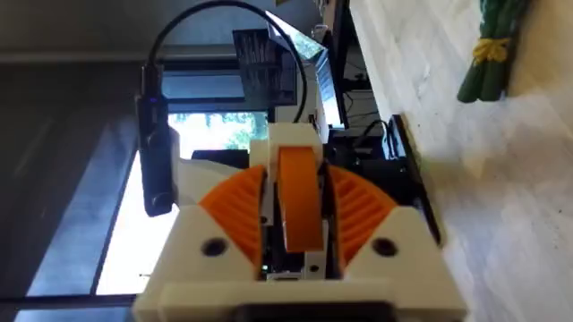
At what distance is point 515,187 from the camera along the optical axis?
0.24m

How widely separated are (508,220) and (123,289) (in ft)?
9.87

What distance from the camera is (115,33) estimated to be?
395.8cm

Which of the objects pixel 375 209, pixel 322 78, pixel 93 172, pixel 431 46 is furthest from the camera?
pixel 93 172

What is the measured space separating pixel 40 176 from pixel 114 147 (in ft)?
2.29

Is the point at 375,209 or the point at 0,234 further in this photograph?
the point at 0,234

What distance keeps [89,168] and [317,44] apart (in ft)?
10.10

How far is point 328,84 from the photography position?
4.073ft

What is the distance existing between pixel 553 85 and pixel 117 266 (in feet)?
10.33

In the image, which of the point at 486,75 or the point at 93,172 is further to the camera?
the point at 93,172

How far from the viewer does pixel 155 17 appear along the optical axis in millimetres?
3846

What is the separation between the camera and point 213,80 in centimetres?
429.3

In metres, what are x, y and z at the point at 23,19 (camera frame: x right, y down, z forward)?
(-3.026, -1.562, 3.712)

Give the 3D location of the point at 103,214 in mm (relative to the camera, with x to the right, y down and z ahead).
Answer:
(-1723, 534, 3015)

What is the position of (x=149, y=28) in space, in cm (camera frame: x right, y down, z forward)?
(-170.4, -155.2, 394.6)

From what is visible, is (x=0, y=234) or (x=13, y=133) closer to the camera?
(x=0, y=234)

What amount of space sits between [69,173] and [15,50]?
205.2 centimetres

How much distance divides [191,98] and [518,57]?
4169 millimetres

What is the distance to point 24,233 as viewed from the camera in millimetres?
2853

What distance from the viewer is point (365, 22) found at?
68.7 centimetres

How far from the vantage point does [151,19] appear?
12.672 ft

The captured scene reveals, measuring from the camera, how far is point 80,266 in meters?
2.72

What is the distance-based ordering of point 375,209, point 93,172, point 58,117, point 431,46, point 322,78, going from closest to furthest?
point 375,209 → point 431,46 → point 322,78 → point 93,172 → point 58,117
